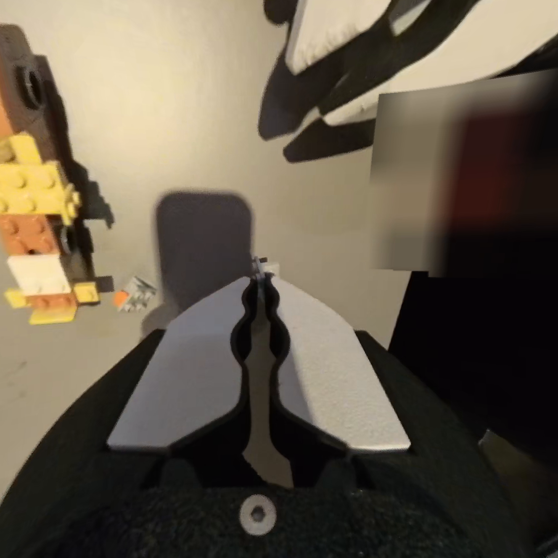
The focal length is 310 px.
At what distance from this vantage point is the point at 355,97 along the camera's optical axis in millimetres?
99

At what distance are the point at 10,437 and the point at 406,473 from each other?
0.21 metres

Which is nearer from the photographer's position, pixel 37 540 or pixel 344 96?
pixel 37 540

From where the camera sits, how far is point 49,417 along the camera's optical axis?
161mm

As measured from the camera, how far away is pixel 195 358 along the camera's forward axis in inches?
3.19

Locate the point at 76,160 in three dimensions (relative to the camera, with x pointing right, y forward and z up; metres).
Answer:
(-0.089, 0.133, 0.050)

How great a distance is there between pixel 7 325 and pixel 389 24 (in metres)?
0.23

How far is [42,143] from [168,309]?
3.48 inches

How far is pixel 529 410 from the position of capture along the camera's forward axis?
21.5 centimetres

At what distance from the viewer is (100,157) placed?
135 mm

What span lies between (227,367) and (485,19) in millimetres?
111

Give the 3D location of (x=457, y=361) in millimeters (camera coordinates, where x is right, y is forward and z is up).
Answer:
(145, 257, -70)

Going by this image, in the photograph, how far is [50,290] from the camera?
116mm

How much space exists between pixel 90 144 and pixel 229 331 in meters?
0.11

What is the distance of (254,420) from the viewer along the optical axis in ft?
0.68

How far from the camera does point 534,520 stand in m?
1.83

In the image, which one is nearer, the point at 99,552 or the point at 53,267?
the point at 99,552

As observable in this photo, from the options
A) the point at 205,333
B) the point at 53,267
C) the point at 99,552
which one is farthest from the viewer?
the point at 53,267

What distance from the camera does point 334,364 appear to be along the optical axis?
0.08m

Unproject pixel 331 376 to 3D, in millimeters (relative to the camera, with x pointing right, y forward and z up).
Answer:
(13, 78, -26)

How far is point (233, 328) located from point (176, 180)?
3.51 inches

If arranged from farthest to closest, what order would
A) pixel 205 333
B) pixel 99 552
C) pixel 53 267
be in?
pixel 53 267 > pixel 205 333 > pixel 99 552
